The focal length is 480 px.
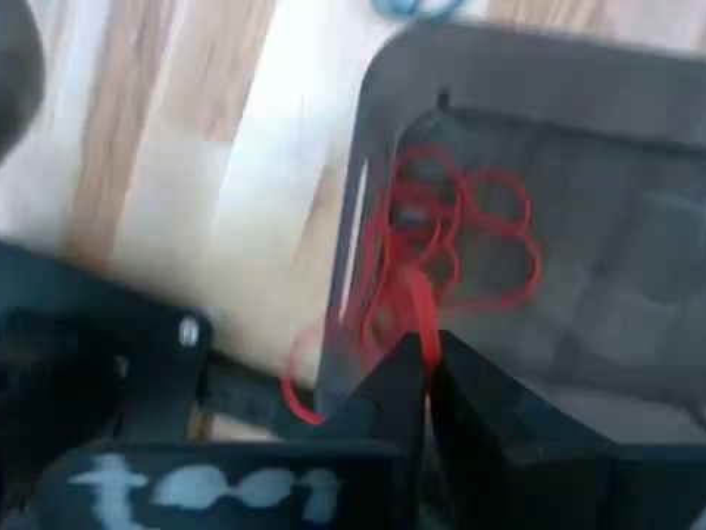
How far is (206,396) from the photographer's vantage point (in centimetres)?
23.0

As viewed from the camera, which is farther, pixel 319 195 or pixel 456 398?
pixel 319 195

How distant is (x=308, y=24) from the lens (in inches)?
8.51

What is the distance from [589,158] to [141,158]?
20.9 cm

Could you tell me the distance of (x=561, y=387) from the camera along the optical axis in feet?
0.74

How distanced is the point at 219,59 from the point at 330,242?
0.10 meters

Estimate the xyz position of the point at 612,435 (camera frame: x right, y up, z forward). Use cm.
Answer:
(12.8, -8.4, 22.5)

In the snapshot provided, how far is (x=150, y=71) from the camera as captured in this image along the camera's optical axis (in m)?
0.23

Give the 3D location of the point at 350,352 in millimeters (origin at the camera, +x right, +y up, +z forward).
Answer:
(-1, -43, 237)

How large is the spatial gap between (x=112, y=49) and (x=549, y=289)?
23.3cm

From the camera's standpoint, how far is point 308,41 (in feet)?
0.71

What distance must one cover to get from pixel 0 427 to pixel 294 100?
0.557 ft

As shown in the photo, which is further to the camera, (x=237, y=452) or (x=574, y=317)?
(x=574, y=317)

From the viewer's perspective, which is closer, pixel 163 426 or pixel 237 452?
pixel 237 452

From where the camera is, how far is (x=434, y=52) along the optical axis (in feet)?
0.69

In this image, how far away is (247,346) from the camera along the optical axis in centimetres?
24.3

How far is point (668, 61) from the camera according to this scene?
199mm
